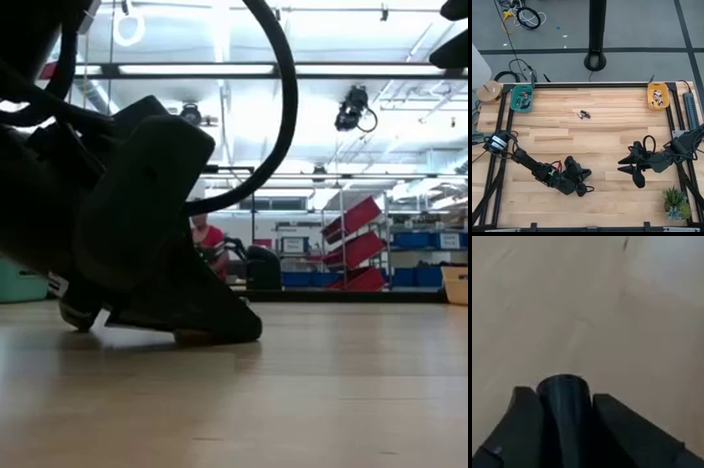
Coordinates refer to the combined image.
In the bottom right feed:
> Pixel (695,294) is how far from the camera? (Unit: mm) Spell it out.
One hundred twenty-two millimetres.
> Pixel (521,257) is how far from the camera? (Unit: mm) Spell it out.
One hundred thirteen millimetres.
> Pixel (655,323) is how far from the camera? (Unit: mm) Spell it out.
One hundred twelve millimetres.
